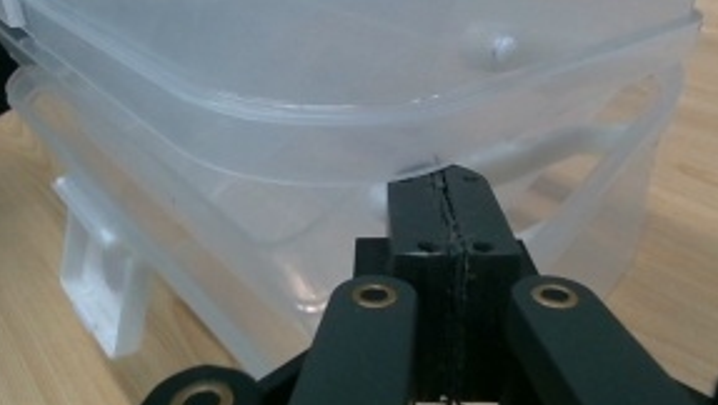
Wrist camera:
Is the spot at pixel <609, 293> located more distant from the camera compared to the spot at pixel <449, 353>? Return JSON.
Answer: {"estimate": true}
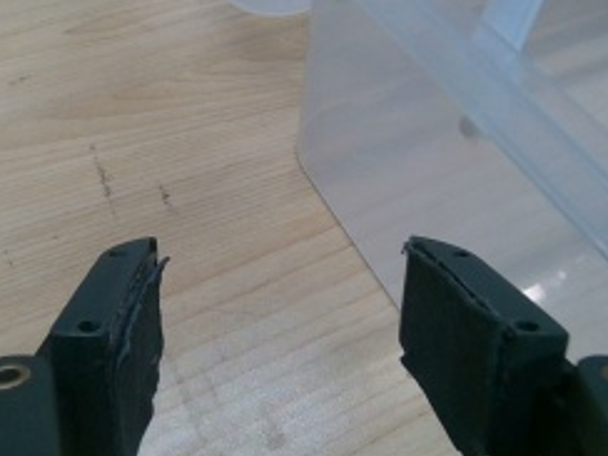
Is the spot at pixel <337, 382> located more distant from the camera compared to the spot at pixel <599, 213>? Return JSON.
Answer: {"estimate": true}
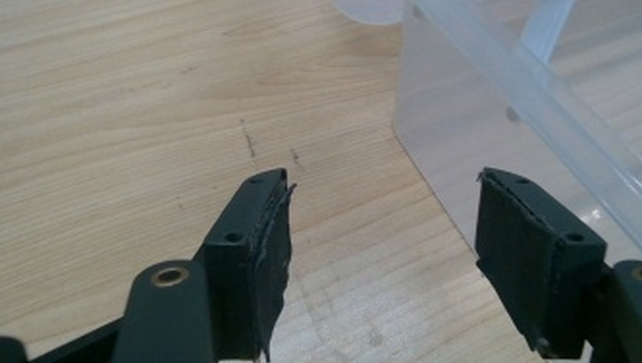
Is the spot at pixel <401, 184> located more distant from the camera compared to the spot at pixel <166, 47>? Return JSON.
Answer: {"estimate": false}
